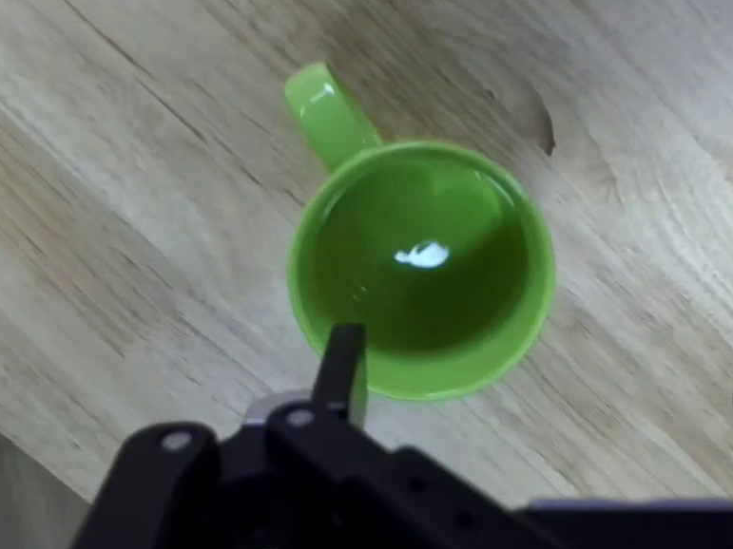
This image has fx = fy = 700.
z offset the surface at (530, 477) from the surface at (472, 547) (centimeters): 25.9
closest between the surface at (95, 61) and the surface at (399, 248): surface at (399, 248)
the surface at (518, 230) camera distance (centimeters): 24.3
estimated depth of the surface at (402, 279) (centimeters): 27.1
